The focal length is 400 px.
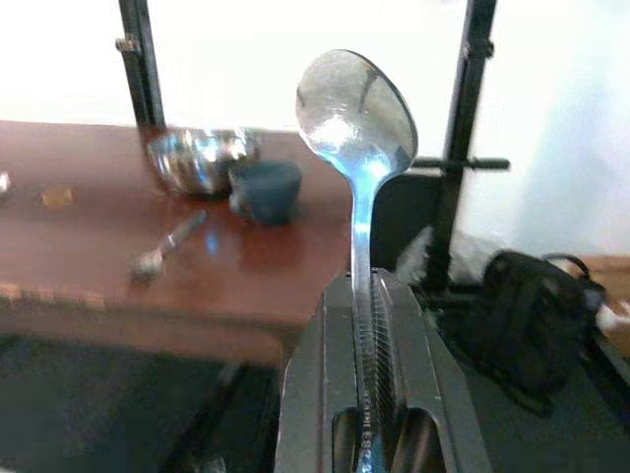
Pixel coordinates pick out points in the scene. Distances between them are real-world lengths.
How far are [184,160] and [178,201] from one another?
62 mm

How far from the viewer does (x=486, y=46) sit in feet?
2.943

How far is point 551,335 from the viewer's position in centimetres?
97.3

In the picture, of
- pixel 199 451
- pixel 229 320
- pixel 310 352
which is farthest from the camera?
pixel 199 451

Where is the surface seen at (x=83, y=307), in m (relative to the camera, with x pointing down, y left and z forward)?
(0.075, 0.222, 0.383)

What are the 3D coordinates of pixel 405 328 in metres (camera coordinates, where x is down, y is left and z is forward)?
(0.020, -0.018, 0.080)

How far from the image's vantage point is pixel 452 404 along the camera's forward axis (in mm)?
67

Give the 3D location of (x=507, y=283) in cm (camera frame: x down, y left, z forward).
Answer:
(13.9, -49.7, 102.8)

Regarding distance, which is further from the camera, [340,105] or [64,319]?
[64,319]

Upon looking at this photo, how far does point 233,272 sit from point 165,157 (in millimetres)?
258

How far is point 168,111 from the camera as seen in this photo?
1167 millimetres

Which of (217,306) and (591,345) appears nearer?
(217,306)

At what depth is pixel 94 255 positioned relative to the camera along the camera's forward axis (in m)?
0.447

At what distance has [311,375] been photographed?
7.1 cm

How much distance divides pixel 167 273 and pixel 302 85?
32.6 centimetres

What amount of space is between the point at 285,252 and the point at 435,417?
0.393 meters

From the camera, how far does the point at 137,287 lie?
1.293 feet

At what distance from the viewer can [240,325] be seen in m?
0.363

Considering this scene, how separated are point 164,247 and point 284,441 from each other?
42.8cm

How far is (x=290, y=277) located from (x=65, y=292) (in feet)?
0.717

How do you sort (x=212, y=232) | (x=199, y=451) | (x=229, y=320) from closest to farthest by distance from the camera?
(x=229, y=320) < (x=212, y=232) < (x=199, y=451)

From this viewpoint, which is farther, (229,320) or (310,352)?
(229,320)

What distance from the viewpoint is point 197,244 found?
0.472m
